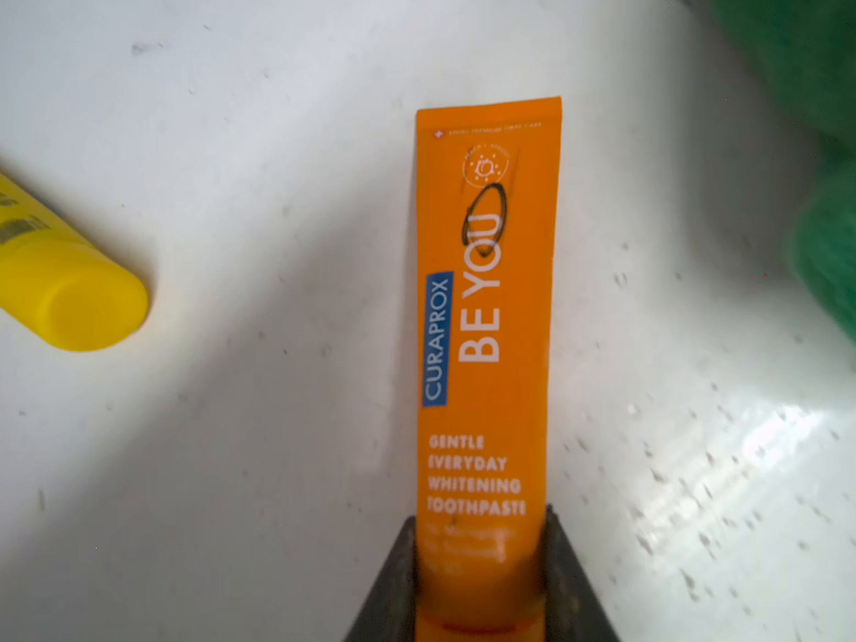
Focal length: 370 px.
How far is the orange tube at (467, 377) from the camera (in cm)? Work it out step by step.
Physical size ≈ 3.1 cm
Edge pixels: (421, 377), (547, 378)
Size in pixels = √((547 - 421)² + (378 - 377)²) = 126 px
Depth = focal length × physical size / size in pixels = 370 × 3.1 / 126 = 9.1 cm
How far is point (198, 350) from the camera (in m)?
0.126
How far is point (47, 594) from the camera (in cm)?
13.1
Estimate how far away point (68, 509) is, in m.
0.132
